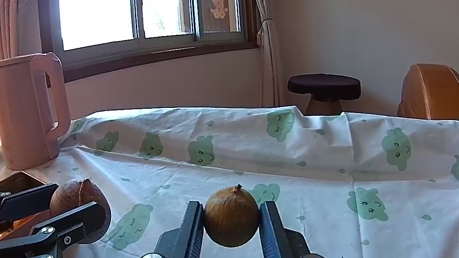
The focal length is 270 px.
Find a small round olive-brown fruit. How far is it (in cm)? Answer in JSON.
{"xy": [231, 214], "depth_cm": 11.0}
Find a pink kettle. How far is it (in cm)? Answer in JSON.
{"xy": [28, 133], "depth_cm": 40.8}
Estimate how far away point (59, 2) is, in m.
1.015
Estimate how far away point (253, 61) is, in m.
2.320
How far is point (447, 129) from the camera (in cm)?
30.8
